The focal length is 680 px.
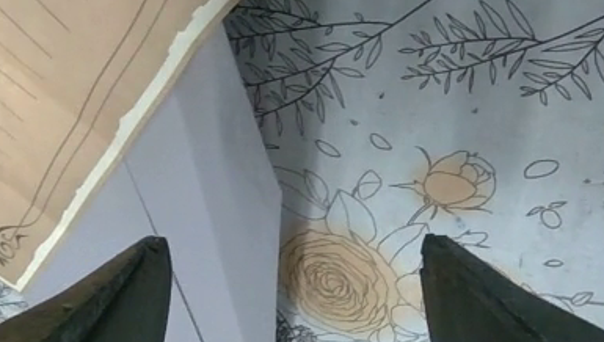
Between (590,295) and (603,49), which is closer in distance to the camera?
(603,49)

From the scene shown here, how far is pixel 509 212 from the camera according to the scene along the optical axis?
0.169 meters

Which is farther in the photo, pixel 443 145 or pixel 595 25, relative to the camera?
pixel 443 145

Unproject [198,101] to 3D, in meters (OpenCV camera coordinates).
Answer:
(-0.030, -0.020, 0.194)

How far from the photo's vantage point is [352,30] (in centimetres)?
16.2

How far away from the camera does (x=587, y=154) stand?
0.153m

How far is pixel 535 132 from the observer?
0.510 ft

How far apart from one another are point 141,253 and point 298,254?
84mm

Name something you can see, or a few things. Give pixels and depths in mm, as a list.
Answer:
- floral bench (600, 18): 137 mm
- envelope (212, 176): 207 mm

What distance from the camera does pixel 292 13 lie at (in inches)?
6.54

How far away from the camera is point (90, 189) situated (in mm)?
230

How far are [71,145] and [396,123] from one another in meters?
0.109

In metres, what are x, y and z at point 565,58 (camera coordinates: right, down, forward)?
(0.056, -0.024, 0.144)

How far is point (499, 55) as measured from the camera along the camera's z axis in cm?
15.0

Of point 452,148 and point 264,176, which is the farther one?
point 264,176

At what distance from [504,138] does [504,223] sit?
0.024m

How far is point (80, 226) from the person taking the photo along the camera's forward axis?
0.248 metres

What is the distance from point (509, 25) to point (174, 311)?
0.532ft
